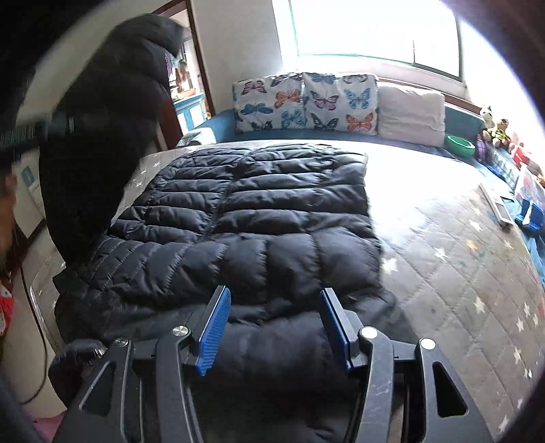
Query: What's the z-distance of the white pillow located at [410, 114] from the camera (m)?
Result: 1.22
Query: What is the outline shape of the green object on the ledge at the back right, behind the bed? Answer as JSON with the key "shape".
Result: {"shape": "round"}
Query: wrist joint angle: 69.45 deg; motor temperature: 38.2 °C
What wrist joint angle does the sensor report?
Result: 69.45 degrees
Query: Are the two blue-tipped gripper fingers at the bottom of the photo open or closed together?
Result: The gripper fingers are open, with a gap between them.
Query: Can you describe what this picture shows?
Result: A dark quilted puffer jacket is spread out on a bed with star-patterned bedding while part of it is held up at the left, with pillows and a window in the background and two gripper fingers at the bottom.
